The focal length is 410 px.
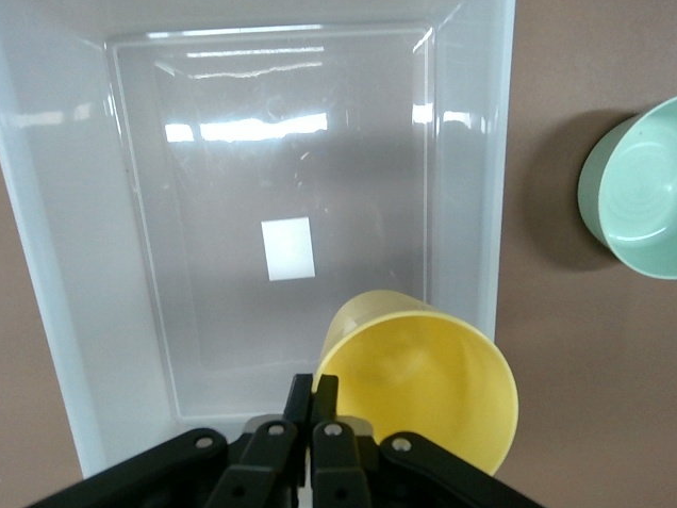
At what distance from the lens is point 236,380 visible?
0.340m

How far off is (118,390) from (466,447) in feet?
0.742

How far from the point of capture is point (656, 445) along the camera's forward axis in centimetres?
36.2

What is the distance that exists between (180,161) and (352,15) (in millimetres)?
153

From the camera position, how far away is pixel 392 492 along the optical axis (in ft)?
0.354

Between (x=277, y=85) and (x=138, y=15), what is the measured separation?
0.090m

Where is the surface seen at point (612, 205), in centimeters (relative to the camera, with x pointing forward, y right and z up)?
(30.5, 20.5, 3.7)

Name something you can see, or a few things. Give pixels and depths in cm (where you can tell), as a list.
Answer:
- mint-green bowl [637,190]: 30.3 cm
- yellow cup [423,376]: 22.2 cm
- clear plastic bin [61,275]

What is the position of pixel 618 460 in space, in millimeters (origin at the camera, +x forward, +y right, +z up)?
(366, 253, -187)

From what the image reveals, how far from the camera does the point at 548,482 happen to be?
1.218 feet

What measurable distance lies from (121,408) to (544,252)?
0.326 meters

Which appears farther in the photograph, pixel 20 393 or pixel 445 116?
pixel 20 393

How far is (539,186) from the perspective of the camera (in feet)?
0.996

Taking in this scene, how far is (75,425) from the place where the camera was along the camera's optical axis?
0.234 meters

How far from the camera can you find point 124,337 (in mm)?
285

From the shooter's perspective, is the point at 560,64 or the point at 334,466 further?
the point at 560,64

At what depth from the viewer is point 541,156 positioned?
298mm

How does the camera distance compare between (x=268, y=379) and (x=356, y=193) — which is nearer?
(x=356, y=193)
